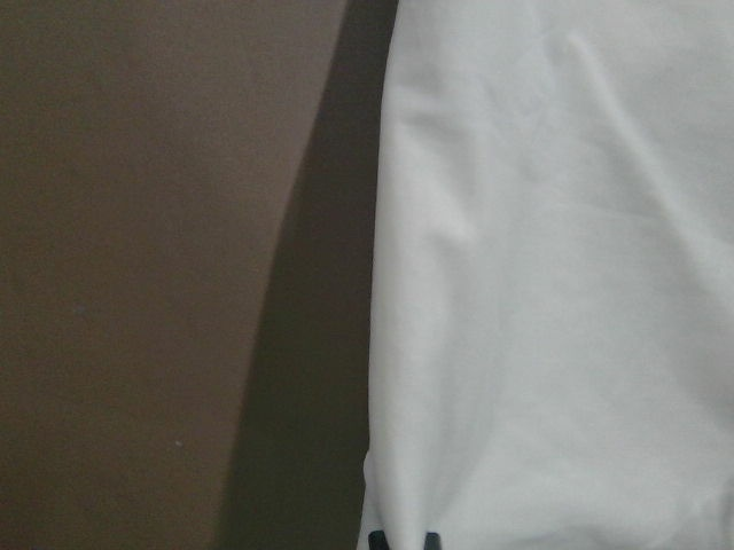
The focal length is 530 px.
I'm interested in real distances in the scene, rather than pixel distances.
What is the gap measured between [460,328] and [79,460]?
13.5cm

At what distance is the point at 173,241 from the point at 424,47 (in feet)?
0.346

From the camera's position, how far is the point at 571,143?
0.646 ft

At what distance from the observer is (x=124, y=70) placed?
168 mm

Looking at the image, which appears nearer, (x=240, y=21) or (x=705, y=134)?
(x=240, y=21)

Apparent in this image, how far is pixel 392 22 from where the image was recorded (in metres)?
0.181

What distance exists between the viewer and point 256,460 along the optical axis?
0.190 meters

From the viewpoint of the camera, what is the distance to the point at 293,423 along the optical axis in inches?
7.51

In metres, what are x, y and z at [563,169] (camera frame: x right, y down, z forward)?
(0.072, -0.040, 0.197)

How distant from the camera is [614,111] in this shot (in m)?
0.199

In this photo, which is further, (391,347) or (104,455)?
(104,455)

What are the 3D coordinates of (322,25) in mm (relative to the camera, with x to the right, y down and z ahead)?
(-15, -84, 177)

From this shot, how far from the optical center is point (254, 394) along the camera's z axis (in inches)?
7.37

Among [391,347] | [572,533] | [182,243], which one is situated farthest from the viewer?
[572,533]

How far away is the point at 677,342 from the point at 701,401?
0.095 feet

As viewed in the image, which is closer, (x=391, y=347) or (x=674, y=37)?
(x=391, y=347)

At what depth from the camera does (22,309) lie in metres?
0.171

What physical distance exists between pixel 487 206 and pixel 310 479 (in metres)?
0.116

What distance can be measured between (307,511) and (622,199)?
165mm

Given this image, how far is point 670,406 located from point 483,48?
157 mm

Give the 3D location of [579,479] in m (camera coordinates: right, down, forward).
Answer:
(0.080, 0.076, 0.202)

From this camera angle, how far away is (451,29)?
179 mm

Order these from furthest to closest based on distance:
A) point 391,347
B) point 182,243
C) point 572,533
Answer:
point 572,533 > point 182,243 > point 391,347
